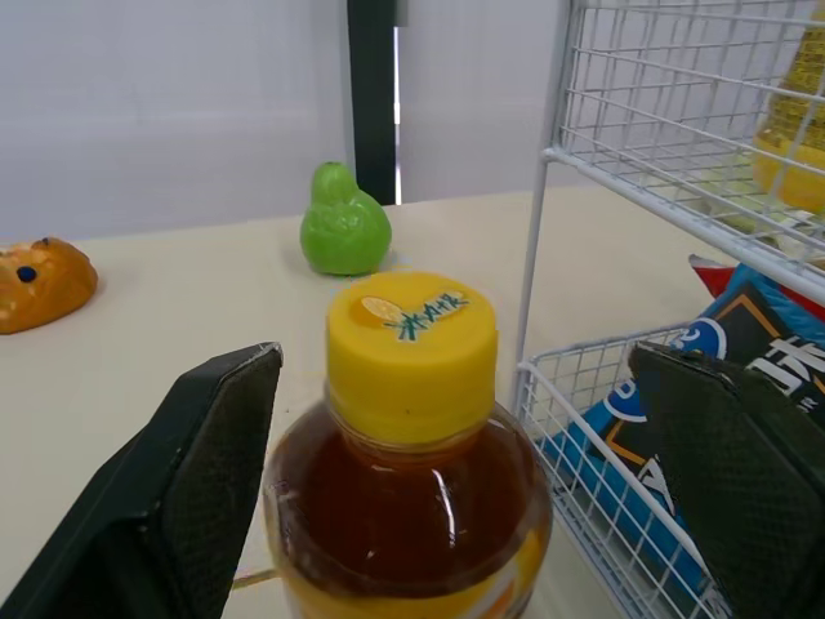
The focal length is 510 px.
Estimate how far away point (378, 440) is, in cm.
7.9
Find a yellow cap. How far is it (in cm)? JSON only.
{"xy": [413, 368], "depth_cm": 6.9}
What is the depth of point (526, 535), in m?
0.10
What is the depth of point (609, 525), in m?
0.20
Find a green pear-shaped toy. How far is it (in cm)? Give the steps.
Position in the image: (344, 223)
Opposite edges: (335, 275), (358, 186)
Span in the image = √((358 − 335)² + (275 − 186)²) = 92 px
Physical span ≈ 7.4 cm
Depth = focal length × physical span / span in the image = 510 × 7.4 / 92 = 41.0 cm
